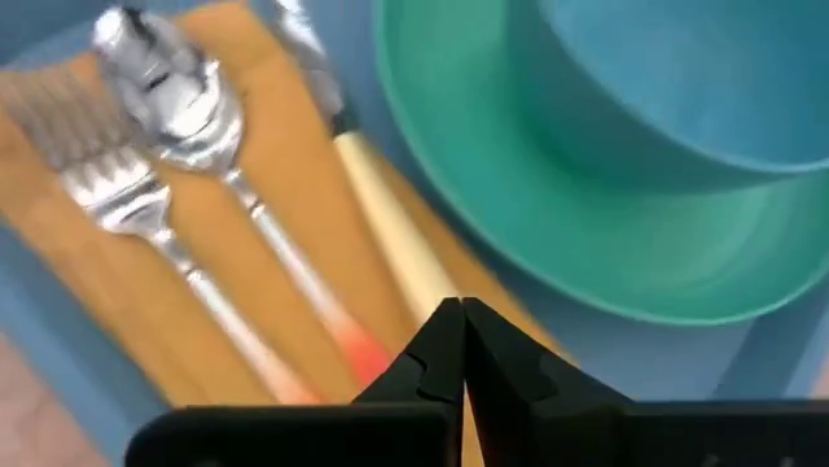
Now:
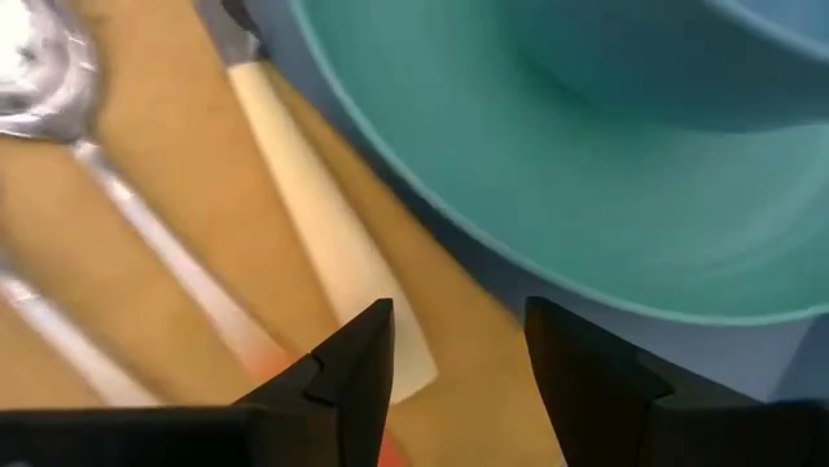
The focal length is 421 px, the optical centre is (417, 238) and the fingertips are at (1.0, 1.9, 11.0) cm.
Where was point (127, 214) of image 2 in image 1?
[258, 224]
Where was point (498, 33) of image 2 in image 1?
[517, 110]
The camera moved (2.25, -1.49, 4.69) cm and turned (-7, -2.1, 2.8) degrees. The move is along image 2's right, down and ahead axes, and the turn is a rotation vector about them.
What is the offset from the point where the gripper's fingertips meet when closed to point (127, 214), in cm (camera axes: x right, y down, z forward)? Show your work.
Same point in image 1: (258, 224)
Lens distortion: small
With the camera's turn undone = (258, 224) rotated by (7, 2.1, -2.8) degrees = (272, 180)
Shift in x = 272 - 127 = 145 px
Pixels from centre = 272 - 417 = -145 px
Depth = (focal length × move right - pixels from centre × move ahead) / shift = (421 × 2.25 - (-145) × 4.69) / 145 = (947.25 - (-680.05)) / 145 = 1627.3 / 145 = 11.2 cm
Right of the camera = (x - centre x) × depth / focal length = (127 - 417) × 11.2 / 421 = -7.7 cm
Down from the camera = (y - centre y) × depth / focal length = (214 - 238) × 11.2 / 421 = -0.6 cm
Offset = (right, down, depth) - fingertips = (-7.7, -0.6, 11.2) - (1.0, 1.9, 11.0) = (-8.7, -2.5, 0.2) cm
Between the fingers? no
